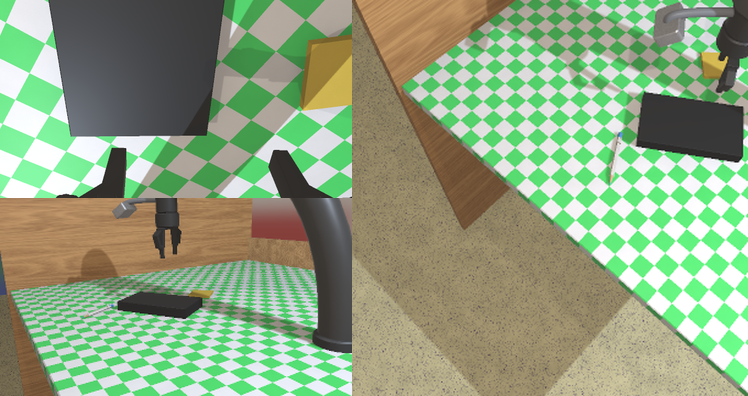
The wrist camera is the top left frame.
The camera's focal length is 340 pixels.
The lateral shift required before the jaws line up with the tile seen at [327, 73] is 13 cm right.
